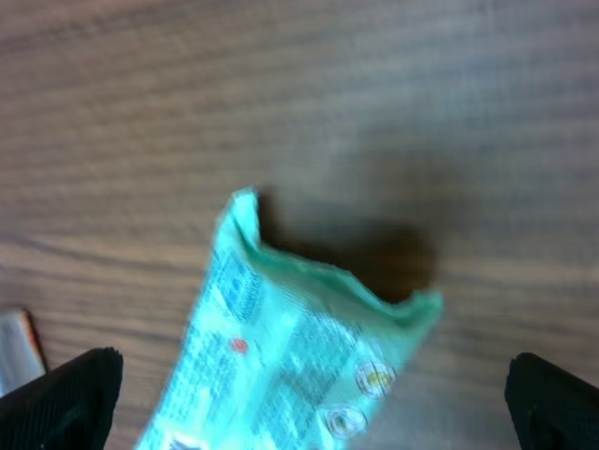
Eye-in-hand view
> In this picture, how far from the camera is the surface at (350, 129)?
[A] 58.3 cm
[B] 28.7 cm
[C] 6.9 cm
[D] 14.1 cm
[D] 14.1 cm
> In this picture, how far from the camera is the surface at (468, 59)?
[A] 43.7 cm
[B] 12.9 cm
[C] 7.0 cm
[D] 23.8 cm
[B] 12.9 cm
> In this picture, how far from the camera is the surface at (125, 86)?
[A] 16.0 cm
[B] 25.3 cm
[A] 16.0 cm
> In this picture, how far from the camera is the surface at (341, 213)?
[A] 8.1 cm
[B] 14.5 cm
[B] 14.5 cm
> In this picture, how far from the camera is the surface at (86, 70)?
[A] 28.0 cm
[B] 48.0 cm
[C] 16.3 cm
[C] 16.3 cm
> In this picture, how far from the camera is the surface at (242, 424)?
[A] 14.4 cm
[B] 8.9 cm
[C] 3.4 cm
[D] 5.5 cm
[A] 14.4 cm
